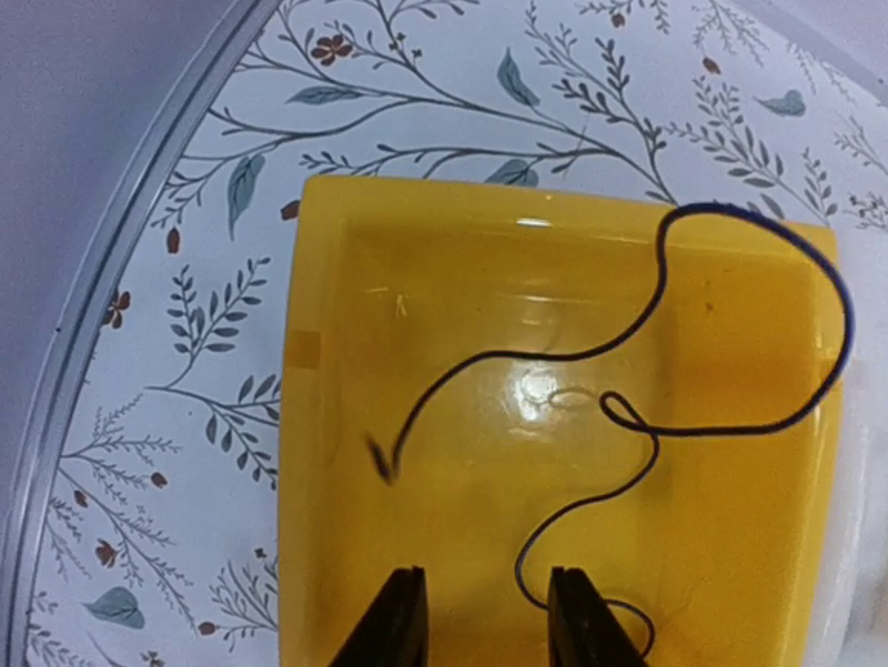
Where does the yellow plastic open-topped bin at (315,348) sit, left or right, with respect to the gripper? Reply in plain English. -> The yellow plastic open-topped bin at (315,348)? left.
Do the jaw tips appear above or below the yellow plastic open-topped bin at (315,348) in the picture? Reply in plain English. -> The jaw tips appear below the yellow plastic open-topped bin at (315,348) in the picture.
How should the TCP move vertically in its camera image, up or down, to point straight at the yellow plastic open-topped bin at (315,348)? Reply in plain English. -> Up, in its own frame.
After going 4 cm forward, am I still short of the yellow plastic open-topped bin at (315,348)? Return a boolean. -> false
